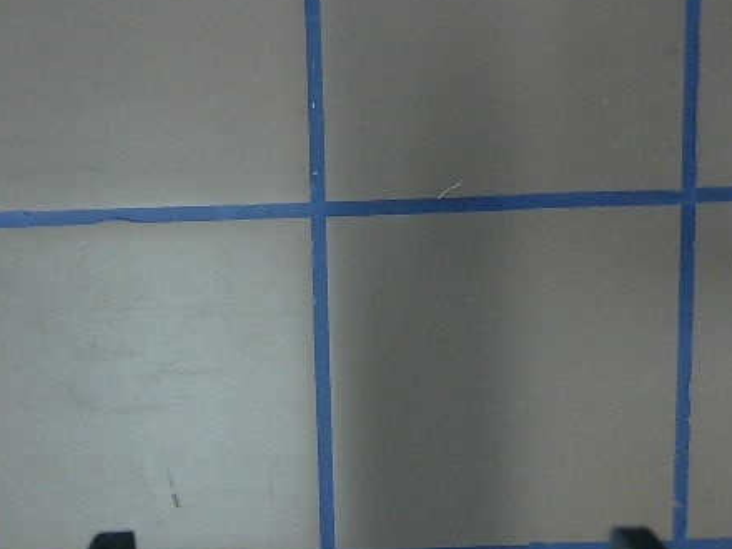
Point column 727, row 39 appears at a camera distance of 50.6 cm.
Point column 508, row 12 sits 49.4 cm from the camera.
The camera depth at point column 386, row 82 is 49.4 cm.
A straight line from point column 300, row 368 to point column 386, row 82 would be 19.6 cm long.
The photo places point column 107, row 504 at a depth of 51.6 cm.
